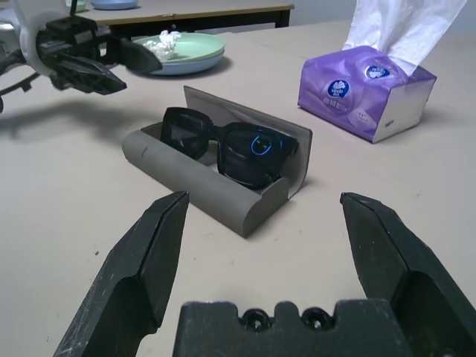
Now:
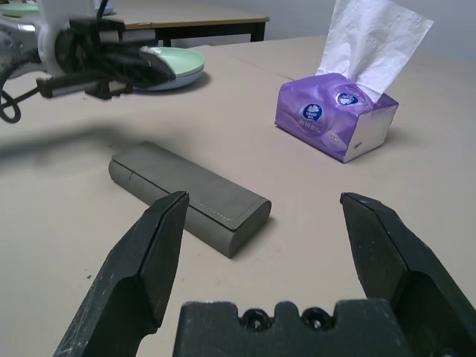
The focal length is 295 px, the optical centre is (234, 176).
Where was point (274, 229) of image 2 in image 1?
[293, 209]
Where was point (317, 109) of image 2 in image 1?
[343, 85]
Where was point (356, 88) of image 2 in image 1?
[388, 61]
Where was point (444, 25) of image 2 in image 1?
out of view
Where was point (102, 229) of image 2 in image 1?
[112, 207]
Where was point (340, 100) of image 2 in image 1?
[369, 73]
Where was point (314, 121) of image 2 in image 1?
[341, 98]
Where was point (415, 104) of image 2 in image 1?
[455, 83]
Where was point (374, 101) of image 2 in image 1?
[408, 74]
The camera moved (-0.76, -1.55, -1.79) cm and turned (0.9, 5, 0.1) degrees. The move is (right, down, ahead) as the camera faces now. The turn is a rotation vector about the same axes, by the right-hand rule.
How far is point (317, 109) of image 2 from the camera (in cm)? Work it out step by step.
In image 1: (343, 85)
Lens distortion: small
With the camera's turn undone = (343, 85) rotated by (-0.9, -5, -0.1) degrees = (314, 92)
Disparity in y = 92 − 109 = -17 px
Pixels from centre = 92 − 176 = -84 px
Depth = (focal length × move down − pixels from centre × move ahead) ÷ disparity = (295 × (-1.55) − (-84) × (-1.79)) ÷ (-17) = (-457.25 − 150.36) ÷ (-17) = -607.61 ÷ (-17) = 35.7 cm
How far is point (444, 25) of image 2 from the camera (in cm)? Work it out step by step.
In image 1: out of view, so can't triangulate
Estimated depth ≈ 116.7 cm
